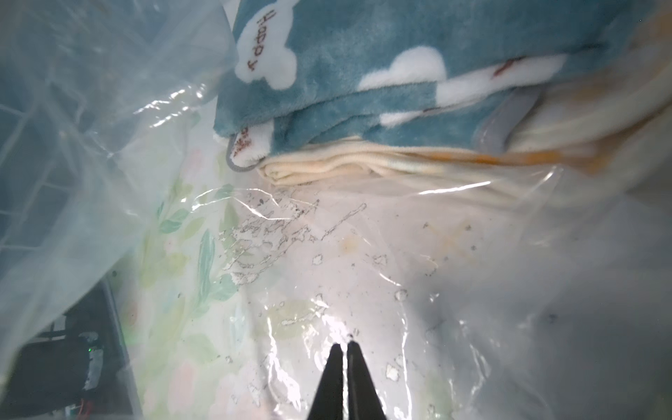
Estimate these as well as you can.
Query: Let me check the distance from the spot at pixel (95,401) to the folded cream cloth at (327,167).
A. 203 mm B. 487 mm C. 315 mm D. 131 mm
Result: C
Query: is the spot at pixel (388,395) more distant from the lens than the folded cream cloth at (327,167)
A. Yes B. No
Result: B
Query: I want the one farther from the camera, the spot at pixel (217,179) or the spot at pixel (416,345).
A. the spot at pixel (217,179) B. the spot at pixel (416,345)
Result: A
Query: I'd like the distance from the camera to the spot at pixel (95,401).
A. 232 mm B. 128 mm C. 422 mm
Result: A
Query: the camera and the spot at pixel (371,34) more than 300 mm apart?
A. No B. Yes
Result: A
Query: From where this photo was taken, how far away is the spot at pixel (495,379)?
A. 16 mm B. 60 mm C. 118 mm D. 31 mm
Result: C
Query: Depth of the spot at pixel (66,393) from the viewer?
A. 234 mm B. 409 mm C. 134 mm
Result: A
